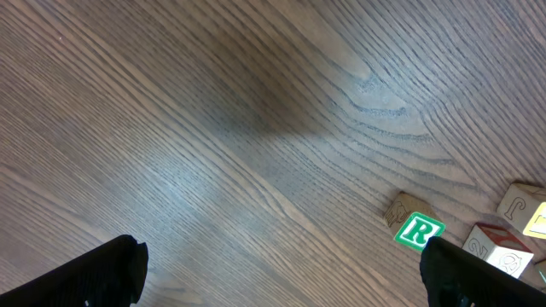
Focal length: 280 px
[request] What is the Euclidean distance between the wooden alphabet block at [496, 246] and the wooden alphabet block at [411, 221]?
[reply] 7.4 cm.
